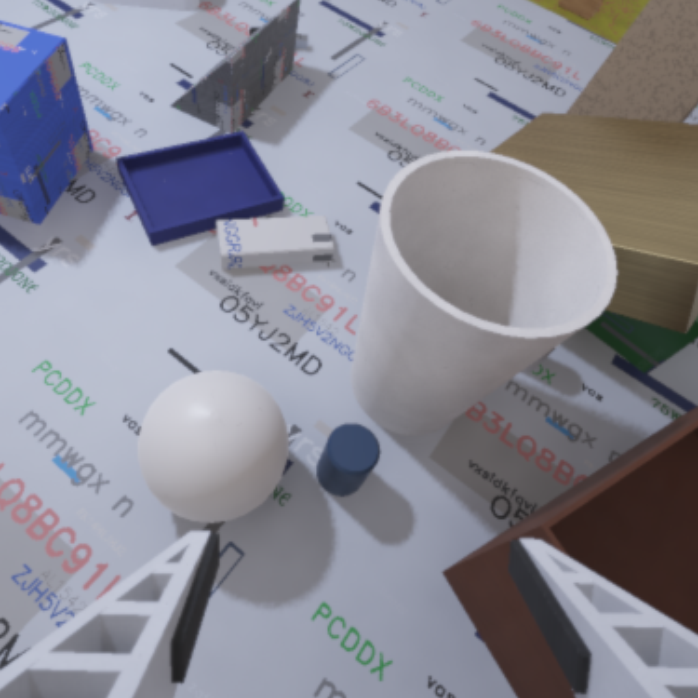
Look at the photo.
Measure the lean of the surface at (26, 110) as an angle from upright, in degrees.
0
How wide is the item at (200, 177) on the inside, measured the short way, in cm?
5
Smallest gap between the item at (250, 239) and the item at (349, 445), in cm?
10
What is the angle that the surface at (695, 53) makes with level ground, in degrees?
63
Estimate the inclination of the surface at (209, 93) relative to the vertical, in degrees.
0
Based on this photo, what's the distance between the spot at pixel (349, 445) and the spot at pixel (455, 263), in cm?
9
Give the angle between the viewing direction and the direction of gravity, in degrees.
32
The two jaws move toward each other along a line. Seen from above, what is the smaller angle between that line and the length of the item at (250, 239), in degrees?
12
